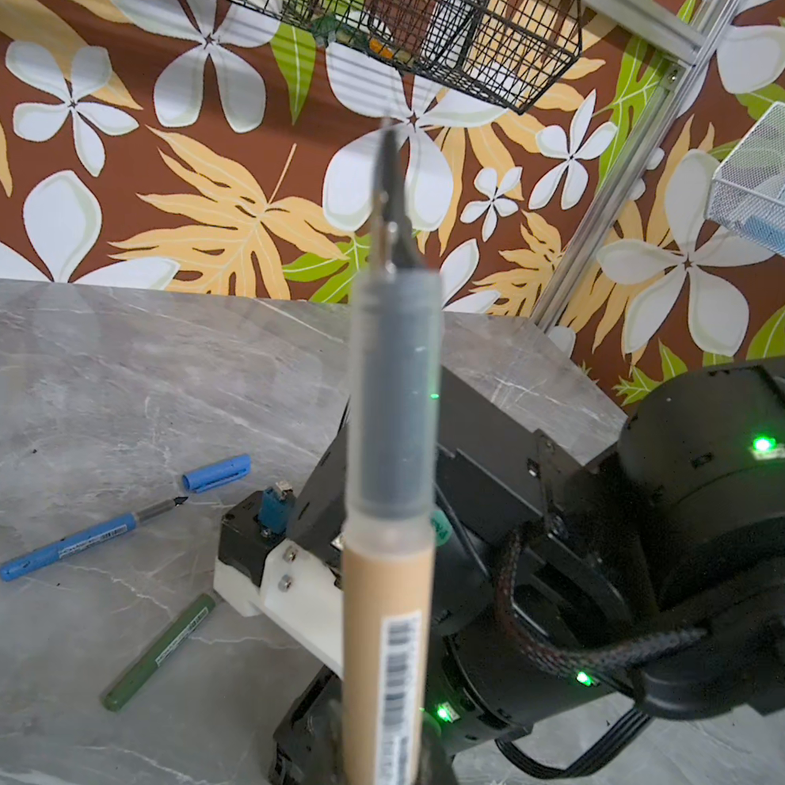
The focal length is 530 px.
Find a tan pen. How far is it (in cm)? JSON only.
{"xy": [396, 290], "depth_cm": 5.3}
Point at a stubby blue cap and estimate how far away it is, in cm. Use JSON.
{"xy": [232, 468], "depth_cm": 43.0}
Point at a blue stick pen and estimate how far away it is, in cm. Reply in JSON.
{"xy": [121, 524], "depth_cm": 36.2}
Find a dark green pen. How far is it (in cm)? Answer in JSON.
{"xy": [200, 607], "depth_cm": 34.0}
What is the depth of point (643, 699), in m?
0.139
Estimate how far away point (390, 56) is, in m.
0.404
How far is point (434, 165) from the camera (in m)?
0.650
